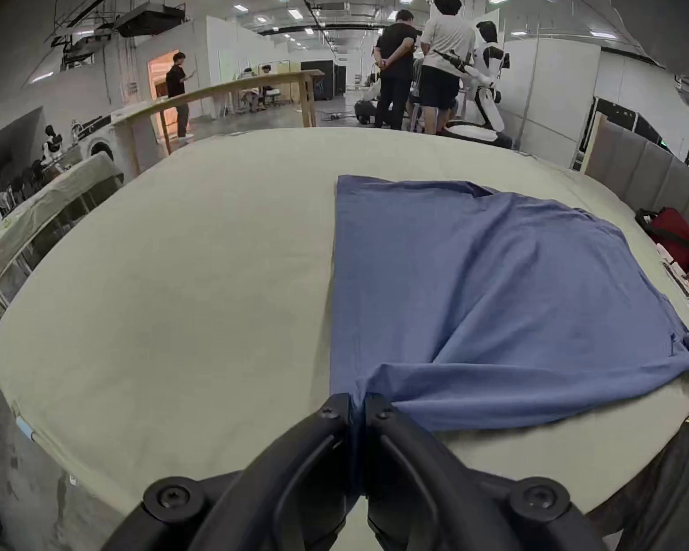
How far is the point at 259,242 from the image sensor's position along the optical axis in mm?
309

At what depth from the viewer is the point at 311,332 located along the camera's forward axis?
0.682ft

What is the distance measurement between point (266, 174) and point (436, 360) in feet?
1.624

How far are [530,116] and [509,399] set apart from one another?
12.196 feet

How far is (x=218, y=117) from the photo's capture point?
5170 mm

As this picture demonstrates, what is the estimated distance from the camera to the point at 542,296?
0.694 feet

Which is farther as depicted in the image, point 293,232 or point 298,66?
point 298,66

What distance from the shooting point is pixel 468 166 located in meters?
0.585

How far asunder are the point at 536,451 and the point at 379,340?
0.151 meters

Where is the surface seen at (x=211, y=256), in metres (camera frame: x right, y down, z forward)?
(-0.169, -0.025, 0.292)

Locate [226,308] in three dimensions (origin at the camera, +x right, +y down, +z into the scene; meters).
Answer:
(-0.115, 0.032, 0.228)

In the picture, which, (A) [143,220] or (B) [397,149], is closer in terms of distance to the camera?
(A) [143,220]

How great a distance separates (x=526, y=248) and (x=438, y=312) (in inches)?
7.02

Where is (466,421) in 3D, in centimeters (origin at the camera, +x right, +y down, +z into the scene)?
(7.8, 9.4, 13.2)

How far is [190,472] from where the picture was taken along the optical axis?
11.7 centimetres

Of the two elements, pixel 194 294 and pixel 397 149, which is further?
pixel 397 149

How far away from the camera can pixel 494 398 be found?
0.454ft

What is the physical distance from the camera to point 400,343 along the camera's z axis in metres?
0.183

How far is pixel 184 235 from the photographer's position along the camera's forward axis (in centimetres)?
33.5

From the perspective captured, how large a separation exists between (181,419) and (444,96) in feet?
9.361

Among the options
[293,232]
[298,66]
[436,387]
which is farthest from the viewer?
[298,66]

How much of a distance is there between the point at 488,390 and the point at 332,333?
0.129 m

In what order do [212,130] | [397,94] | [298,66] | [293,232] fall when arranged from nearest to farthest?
[293,232] < [397,94] < [212,130] < [298,66]
